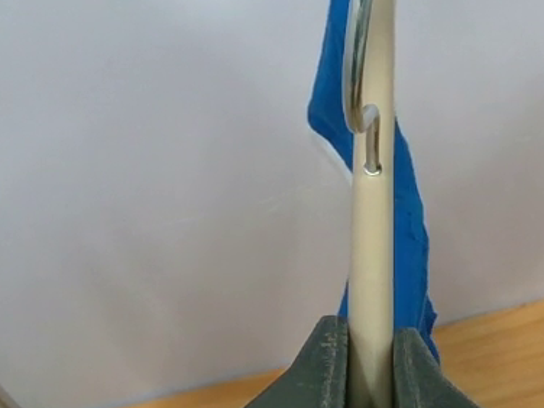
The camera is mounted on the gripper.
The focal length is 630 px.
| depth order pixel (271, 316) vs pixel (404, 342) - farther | Pixel (271, 316). |
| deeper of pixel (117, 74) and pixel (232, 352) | Pixel (232, 352). |
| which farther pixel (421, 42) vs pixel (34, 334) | Pixel (34, 334). |
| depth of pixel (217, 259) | 0.600 m. |
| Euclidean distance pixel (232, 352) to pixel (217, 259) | 0.137 m. |
